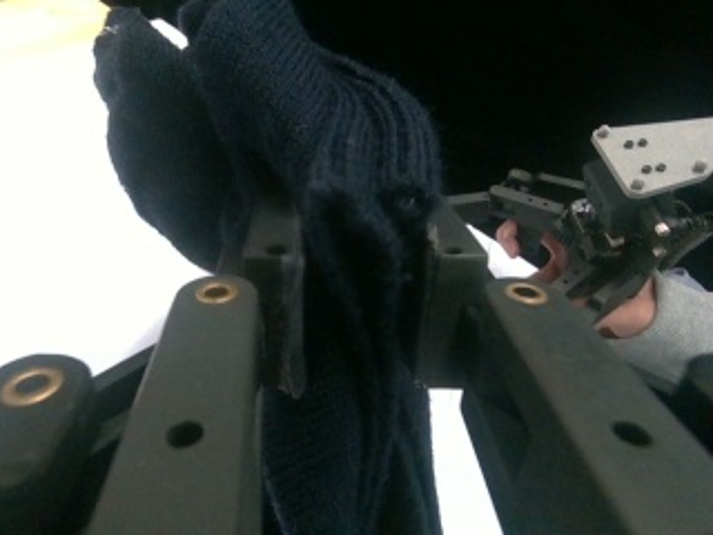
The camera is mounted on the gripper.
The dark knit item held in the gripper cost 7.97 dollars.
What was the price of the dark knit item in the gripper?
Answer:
7.97 dollars
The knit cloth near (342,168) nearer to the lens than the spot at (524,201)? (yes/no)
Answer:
Yes.
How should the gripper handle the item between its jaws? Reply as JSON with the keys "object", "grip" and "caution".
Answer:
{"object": "dark knit fabric", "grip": "pinch the gathered folds firmly between both jaws", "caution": "move slowly so the knit does not snag or stretch"}
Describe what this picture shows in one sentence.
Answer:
A dark gripper holds a piece of dark navy knit fabric over a bright white surface, while a person's hand in a grey sleeve holds another gripper-like device on the right.
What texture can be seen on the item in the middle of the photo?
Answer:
It has a soft, fuzzy knit texture with ribbed lines.
